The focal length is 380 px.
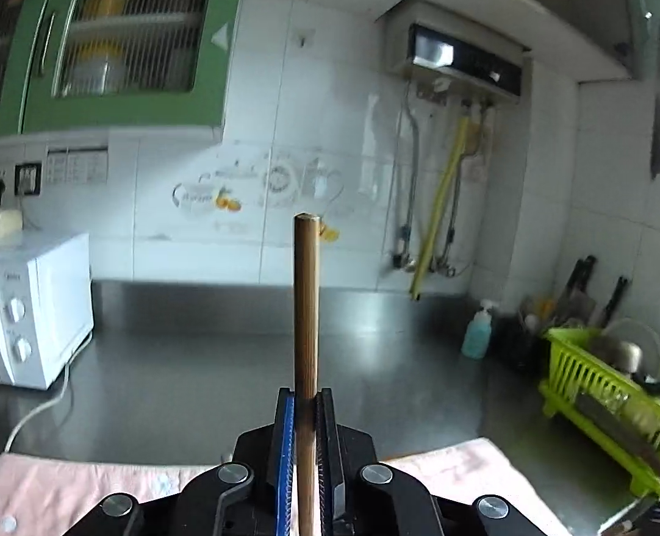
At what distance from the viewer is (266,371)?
76.1cm

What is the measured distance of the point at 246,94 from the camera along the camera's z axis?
32.96 inches

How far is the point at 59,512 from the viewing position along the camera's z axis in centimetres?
28.8

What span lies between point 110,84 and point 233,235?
47.6cm

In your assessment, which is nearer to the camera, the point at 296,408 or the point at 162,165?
the point at 296,408

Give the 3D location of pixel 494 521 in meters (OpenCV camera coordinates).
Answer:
(0.034, 0.049, 0.057)

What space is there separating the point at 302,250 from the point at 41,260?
0.628 meters

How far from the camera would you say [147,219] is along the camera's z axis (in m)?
0.842

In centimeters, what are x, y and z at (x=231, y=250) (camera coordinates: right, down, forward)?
(-24.6, -4.5, 92.4)

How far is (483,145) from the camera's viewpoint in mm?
1024

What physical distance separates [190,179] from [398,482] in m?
0.893

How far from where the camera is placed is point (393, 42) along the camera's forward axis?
0.822 meters

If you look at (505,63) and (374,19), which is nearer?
(505,63)

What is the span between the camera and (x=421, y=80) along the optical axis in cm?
87.7

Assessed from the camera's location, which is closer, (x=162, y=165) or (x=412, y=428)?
(x=412, y=428)

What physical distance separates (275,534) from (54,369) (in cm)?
71.3

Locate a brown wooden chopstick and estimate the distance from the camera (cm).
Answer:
(305, 311), 10.5 cm

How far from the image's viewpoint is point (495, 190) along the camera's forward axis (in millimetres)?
1032
